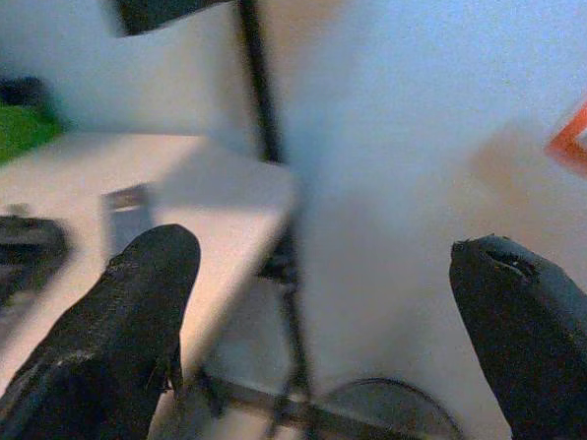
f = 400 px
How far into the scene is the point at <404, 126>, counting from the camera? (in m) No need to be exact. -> 0.40
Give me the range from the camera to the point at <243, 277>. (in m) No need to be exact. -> 0.27
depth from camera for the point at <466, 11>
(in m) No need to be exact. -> 0.32
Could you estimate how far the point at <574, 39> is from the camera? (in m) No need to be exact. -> 0.31
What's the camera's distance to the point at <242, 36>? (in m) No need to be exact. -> 0.34
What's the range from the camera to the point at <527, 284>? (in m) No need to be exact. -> 0.07
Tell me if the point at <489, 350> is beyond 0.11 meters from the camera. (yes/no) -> No.
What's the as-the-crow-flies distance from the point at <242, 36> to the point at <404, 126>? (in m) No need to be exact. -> 0.18
